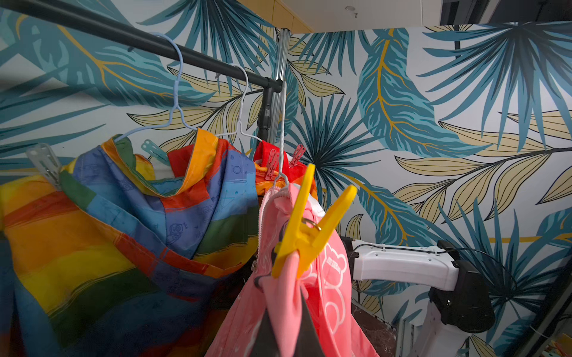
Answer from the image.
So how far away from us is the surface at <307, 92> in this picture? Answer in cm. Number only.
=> 84.7
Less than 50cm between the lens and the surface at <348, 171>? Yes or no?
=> No
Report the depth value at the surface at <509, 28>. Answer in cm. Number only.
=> 50.7
